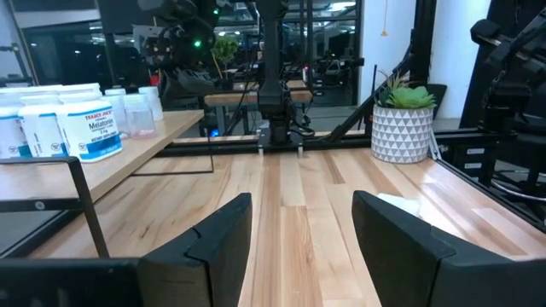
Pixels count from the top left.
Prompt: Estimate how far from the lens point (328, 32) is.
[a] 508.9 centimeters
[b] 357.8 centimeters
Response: b

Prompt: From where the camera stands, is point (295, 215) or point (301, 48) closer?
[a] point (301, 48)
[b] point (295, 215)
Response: b

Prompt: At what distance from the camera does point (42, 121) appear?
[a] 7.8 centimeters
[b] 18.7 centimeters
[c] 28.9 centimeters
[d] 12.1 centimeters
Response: c

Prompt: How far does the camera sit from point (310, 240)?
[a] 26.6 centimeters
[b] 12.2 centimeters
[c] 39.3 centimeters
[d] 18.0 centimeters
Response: c

